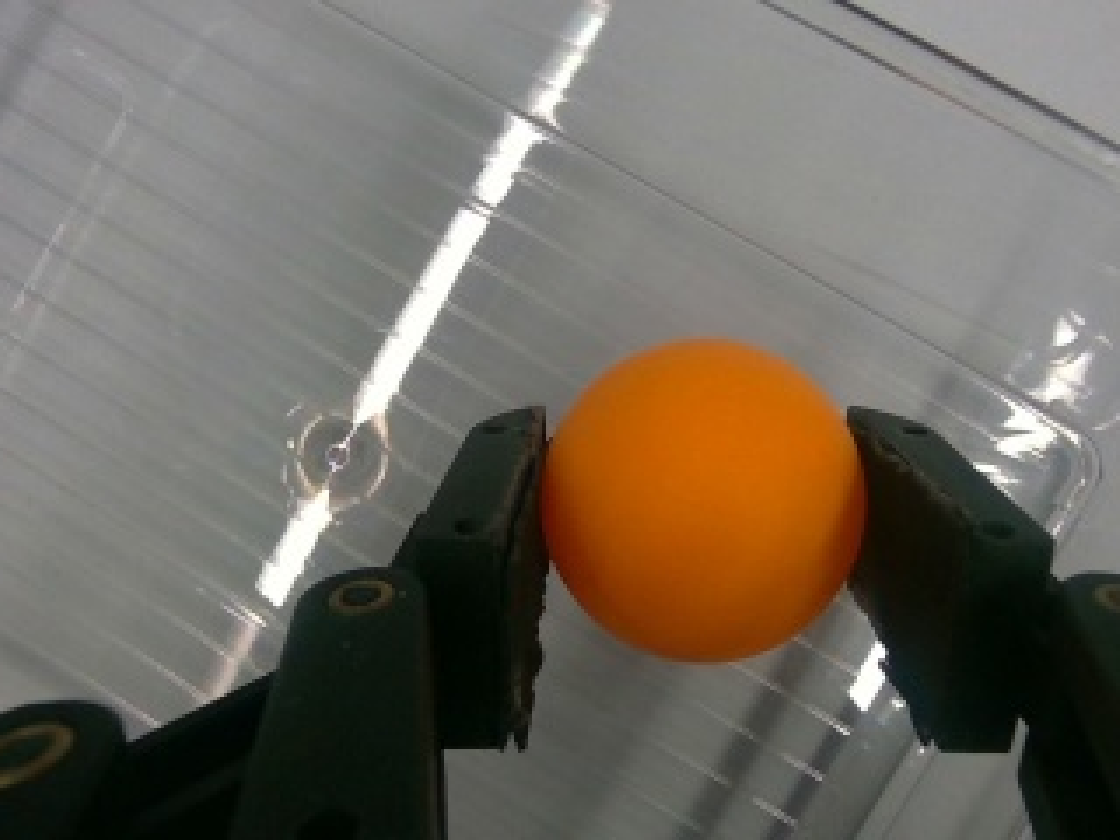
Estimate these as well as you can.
Ignore everything else; how wide is the orange ball at (705,491)?
My estimate is 34 millimeters.

